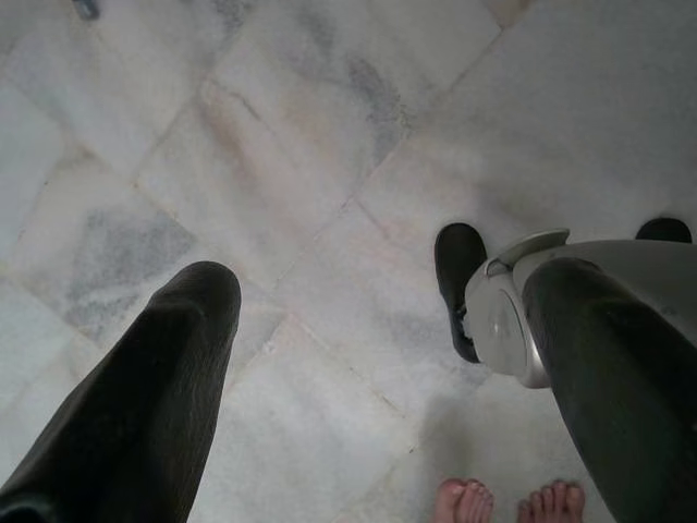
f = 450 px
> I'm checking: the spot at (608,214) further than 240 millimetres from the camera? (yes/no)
Yes.
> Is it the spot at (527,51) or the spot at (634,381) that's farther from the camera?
The spot at (527,51).
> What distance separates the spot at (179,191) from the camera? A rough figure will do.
~614 millimetres.
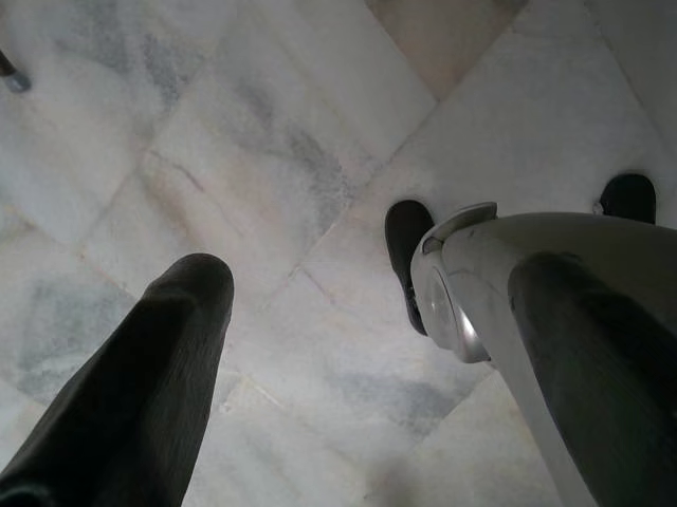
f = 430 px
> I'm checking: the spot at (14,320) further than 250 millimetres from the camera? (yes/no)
Yes.
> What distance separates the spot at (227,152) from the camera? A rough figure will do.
~567 millimetres.
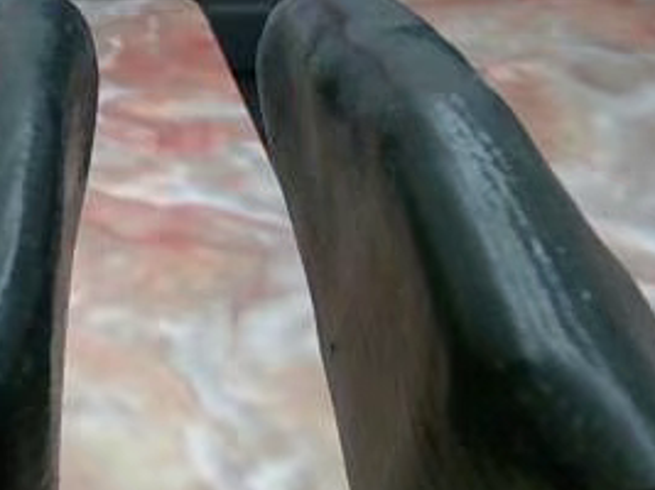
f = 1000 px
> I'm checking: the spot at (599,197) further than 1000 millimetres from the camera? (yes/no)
No.
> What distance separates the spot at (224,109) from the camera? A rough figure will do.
~614 millimetres.
